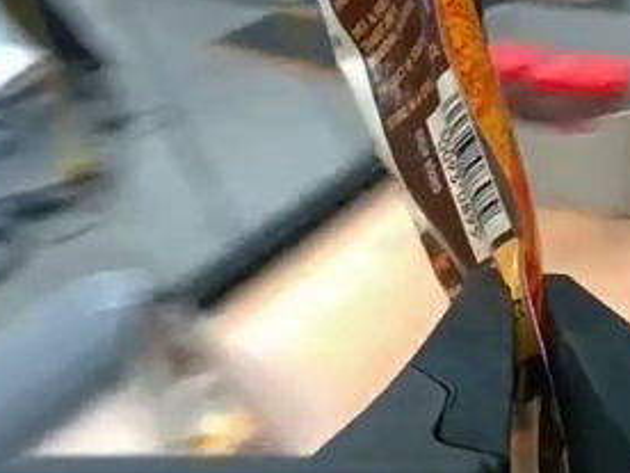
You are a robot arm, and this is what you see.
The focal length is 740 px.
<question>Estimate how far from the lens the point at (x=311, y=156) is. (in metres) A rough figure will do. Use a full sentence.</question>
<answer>The depth of the point at (x=311, y=156) is 2.4 metres.</answer>
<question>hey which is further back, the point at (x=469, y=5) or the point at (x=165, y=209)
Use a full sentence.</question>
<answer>When the point at (x=469, y=5) and the point at (x=165, y=209) are compared by camera distance, the farther is the point at (x=165, y=209).</answer>
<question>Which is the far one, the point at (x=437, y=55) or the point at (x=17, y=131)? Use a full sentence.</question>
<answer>Of the point at (x=437, y=55) and the point at (x=17, y=131), the more remote from the camera is the point at (x=17, y=131).</answer>
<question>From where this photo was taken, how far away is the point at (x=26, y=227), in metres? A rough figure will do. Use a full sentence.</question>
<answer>The scene depth at the point at (x=26, y=227) is 2.5 metres.</answer>
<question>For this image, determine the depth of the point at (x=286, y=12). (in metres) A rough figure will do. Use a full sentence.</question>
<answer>Looking through the camera, the point at (x=286, y=12) is about 3.7 metres away.</answer>
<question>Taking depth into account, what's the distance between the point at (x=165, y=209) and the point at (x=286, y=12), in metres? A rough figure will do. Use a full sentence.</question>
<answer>The real-world distance between the point at (x=165, y=209) and the point at (x=286, y=12) is approximately 1.8 metres.</answer>
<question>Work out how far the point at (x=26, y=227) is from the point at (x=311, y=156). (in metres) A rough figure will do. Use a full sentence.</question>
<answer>The vector from the point at (x=26, y=227) to the point at (x=311, y=156) has a length of 0.9 metres.</answer>
